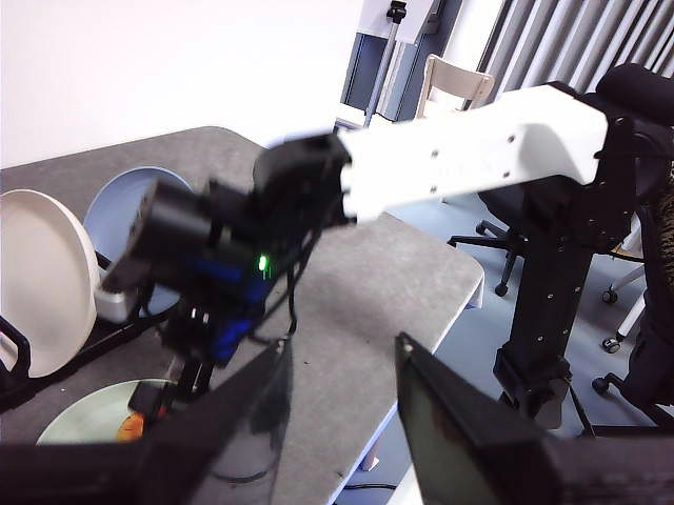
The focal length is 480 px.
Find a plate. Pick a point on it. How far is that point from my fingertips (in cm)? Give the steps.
Where the fingertips would meet: at (348, 368), depth ~ 12.3 cm
Plate: at (47, 267), depth ~ 52.2 cm
Forward = object depth - fingertip depth = 52.2 - 12.3 = 39.9 cm
Right of the fingertips ~ -32.3 cm
Down from the fingertips ~ -1.4 cm
Total distance = sqrt(forward**2 + right**2 + down**2) = sqrt(39.9**2 + (-32.3)**2 + (-1.4)**2) = 51.4 cm
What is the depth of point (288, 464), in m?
0.517
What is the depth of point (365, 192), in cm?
33.8
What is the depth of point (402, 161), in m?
0.334
